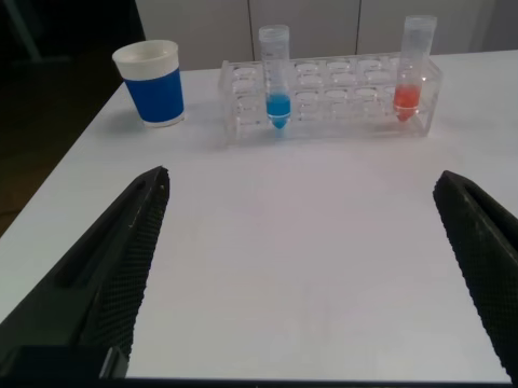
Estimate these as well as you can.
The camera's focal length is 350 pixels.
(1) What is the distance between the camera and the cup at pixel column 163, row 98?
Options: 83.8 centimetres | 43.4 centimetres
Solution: 43.4 centimetres
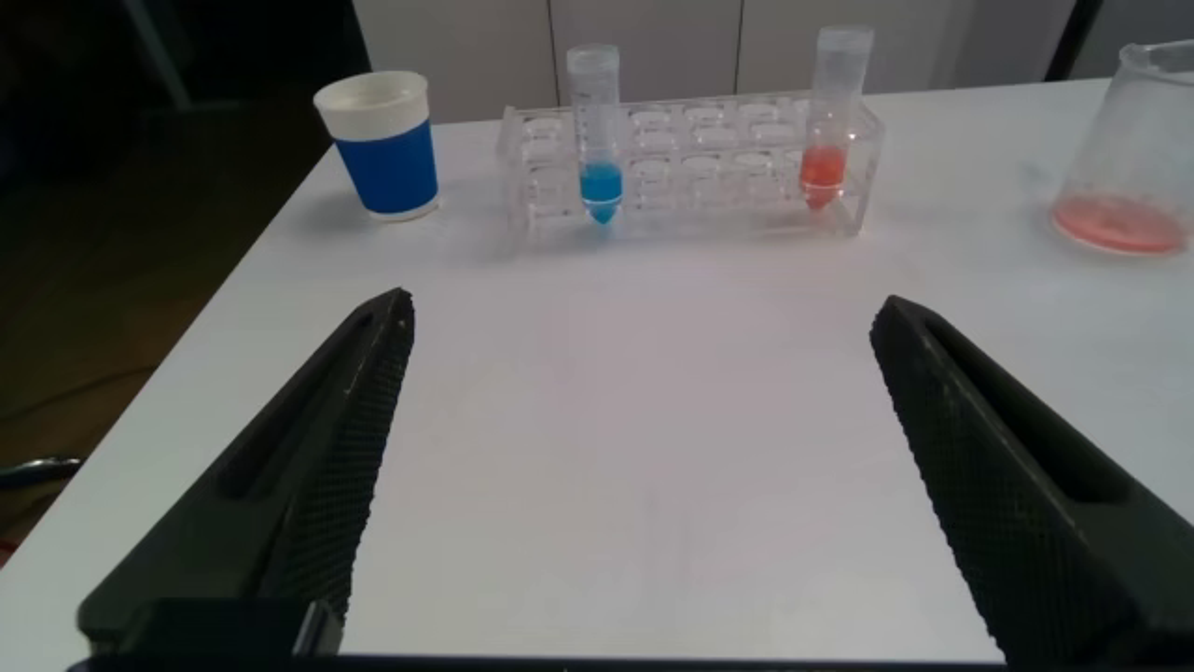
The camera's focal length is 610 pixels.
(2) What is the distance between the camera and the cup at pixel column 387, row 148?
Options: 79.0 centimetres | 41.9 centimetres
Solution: 41.9 centimetres
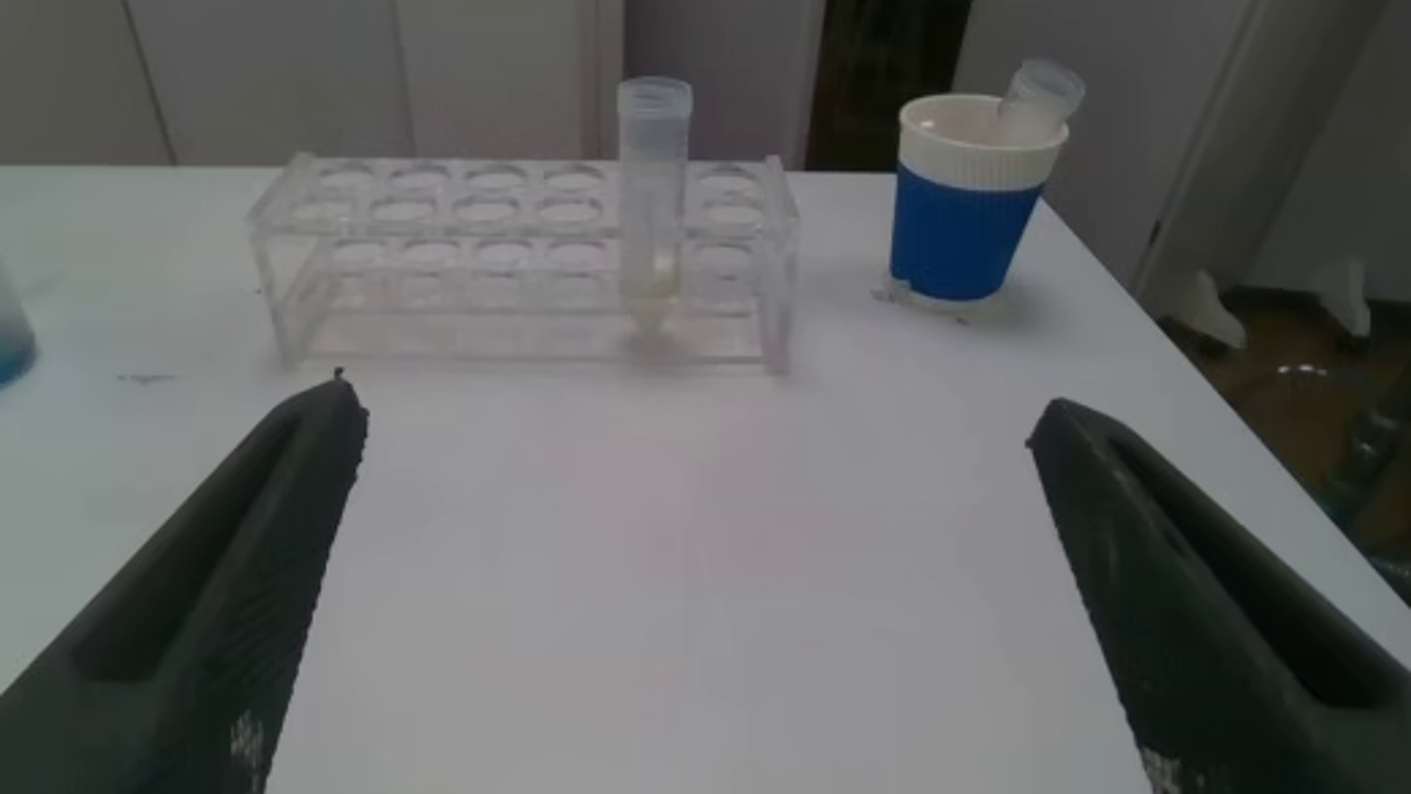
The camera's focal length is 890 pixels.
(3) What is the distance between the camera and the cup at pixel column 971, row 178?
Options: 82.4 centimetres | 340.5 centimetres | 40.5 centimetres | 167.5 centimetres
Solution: 40.5 centimetres
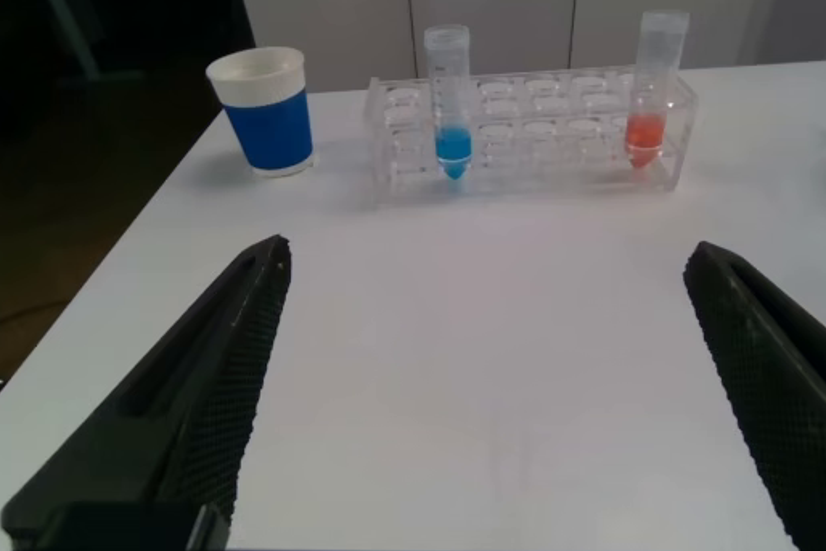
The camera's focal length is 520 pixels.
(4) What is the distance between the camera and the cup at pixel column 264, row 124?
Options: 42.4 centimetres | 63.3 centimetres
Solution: 42.4 centimetres
